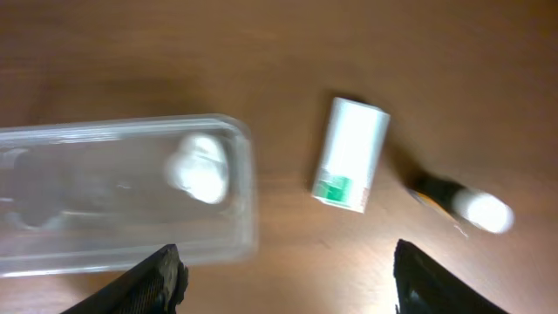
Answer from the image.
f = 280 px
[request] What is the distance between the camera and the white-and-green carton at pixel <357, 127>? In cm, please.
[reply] It's 32.9 cm away.
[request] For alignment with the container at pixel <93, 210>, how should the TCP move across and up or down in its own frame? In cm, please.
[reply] In gripper coordinates, pointing the fingers straight at the container at pixel <93, 210> calls for a shift of 23.2 cm to the left and 13.8 cm down.
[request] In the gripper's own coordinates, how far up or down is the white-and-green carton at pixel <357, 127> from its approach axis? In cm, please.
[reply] In the gripper's frame, the vertical correction needed to align with the white-and-green carton at pixel <357, 127> is 3.6 cm down.
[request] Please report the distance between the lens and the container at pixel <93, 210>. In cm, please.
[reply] The camera is 35.4 cm from the container at pixel <93, 210>.
